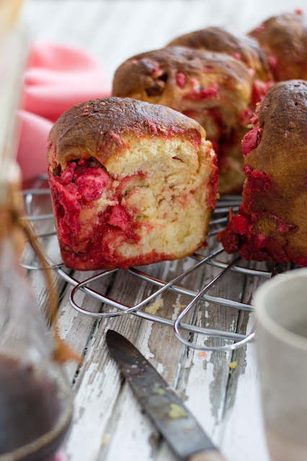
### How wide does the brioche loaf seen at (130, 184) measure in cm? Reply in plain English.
The width of the brioche loaf seen at (130, 184) is 9.0 cm.

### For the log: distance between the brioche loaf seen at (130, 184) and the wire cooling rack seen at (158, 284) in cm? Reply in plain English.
distance from the brioche loaf seen at (130, 184) to the wire cooling rack seen at (158, 284) is roughly 5.5 cm

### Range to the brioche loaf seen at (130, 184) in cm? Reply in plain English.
The camera is separated from the brioche loaf seen at (130, 184) by 47.4 cm.

